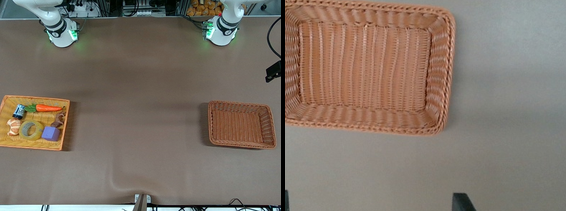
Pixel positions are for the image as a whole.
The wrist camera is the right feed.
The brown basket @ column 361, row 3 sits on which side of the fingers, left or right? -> Left
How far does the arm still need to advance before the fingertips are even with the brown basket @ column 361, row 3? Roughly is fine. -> Approximately 36 centimeters
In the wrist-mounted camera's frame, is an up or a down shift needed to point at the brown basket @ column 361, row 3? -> Up
